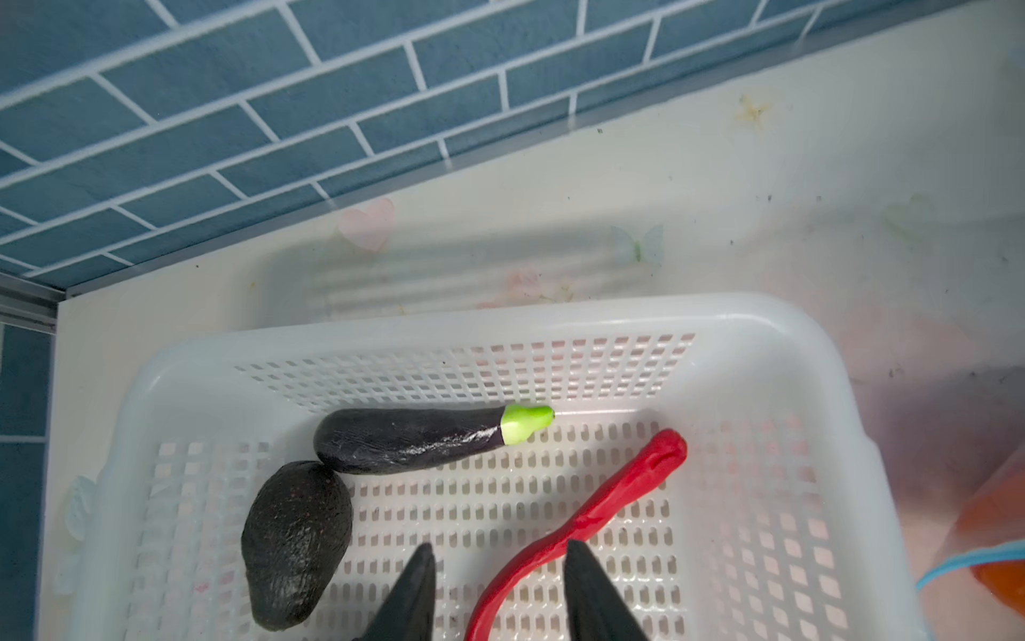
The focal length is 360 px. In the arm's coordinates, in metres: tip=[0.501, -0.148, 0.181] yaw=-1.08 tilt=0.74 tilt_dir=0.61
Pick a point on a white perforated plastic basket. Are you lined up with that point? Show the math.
White perforated plastic basket: pixel (763, 548)
Going straight down, the gripper lands at: (519, 493)
Error right in the picture ≈ 0.119 m
Error up in the picture ≈ -0.016 m
Picture right, in the arm's axes = (cos(yaw), sin(yaw)) = (cos(-1.08), sin(-1.08)) = (0.471, -0.882)
Picture up, in the arm's axes = (-sin(yaw), cos(yaw)) = (0.882, 0.471)
Move = error right × picture right + error up × picture up = 0.119 × (0.471, -0.882) + (-0.016) × (0.882, 0.471) = (0.042, -0.112) m
Target = tip + move = (0.501, -0.148) + (0.042, -0.112) = (0.543, -0.260) m
Length of the move = √(0.042² + (-0.112)²) = 0.120 m
Lined up (within 0.02 m)? 0.120 ≥ 0.02, so no
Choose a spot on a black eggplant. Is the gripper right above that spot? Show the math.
Black eggplant: pixel (364, 442)
Going straight down, the gripper lands at: (519, 493)
Error right in the picture ≈ -0.098 m
Error up in the picture ≈ 0.032 m
Picture right, in the arm's axes = (cos(yaw), sin(yaw)) = (cos(-1.08), sin(-1.08)) = (0.471, -0.882)
Picture up, in the arm's axes = (-sin(yaw), cos(yaw)) = (0.882, 0.471)
Move = error right × picture right + error up × picture up = -0.098 × (0.471, -0.882) + 0.032 × (0.882, 0.471) = (-0.018, 0.102) m
Target = tip + move = (0.501, -0.148) + (-0.018, 0.102) = (0.483, -0.046) m
Length of the move = √((-0.018)² + 0.102²) = 0.104 m
Lined up (within 0.02 m)? 0.104 ≥ 0.02, so no
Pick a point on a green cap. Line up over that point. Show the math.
Green cap: pixel (521, 419)
Going straight down, the gripper lands at: (519, 493)
Error right in the picture ≈ 0.003 m
Error up in the picture ≈ 0.045 m
Picture right, in the arm's axes = (cos(yaw), sin(yaw)) = (cos(-1.08), sin(-1.08)) = (0.471, -0.882)
Picture up, in the arm's axes = (-sin(yaw), cos(yaw)) = (0.882, 0.471)
Move = error right × picture right + error up × picture up = 0.003 × (0.471, -0.882) + 0.045 × (0.882, 0.471) = (0.041, 0.019) m
Target = tip + move = (0.501, -0.148) + (0.041, 0.019) = (0.542, -0.129) m
Length of the move = √(0.041² + 0.019²) = 0.045 m
Already lined up (within 0.02 m)? 0.045 ≥ 0.02, so no
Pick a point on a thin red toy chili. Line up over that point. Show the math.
Thin red toy chili: pixel (642, 475)
Going straight down, the gripper lands at: (519, 493)
Error right in the picture ≈ 0.078 m
Error up in the picture ≈ 0.013 m
Picture right, in the arm's axes = (cos(yaw), sin(yaw)) = (cos(-1.08), sin(-1.08)) = (0.471, -0.882)
Picture up, in the arm's axes = (-sin(yaw), cos(yaw)) = (0.882, 0.471)
Move = error right × picture right + error up × picture up = 0.078 × (0.471, -0.882) + 0.013 × (0.882, 0.471) = (0.048, -0.063) m
Target = tip + move = (0.501, -0.148) + (0.048, -0.063) = (0.549, -0.211) m
Length of the move = √(0.048² + (-0.063)²) = 0.079 m
Already lined up (within 0.02 m)? 0.079 ≥ 0.02, so no
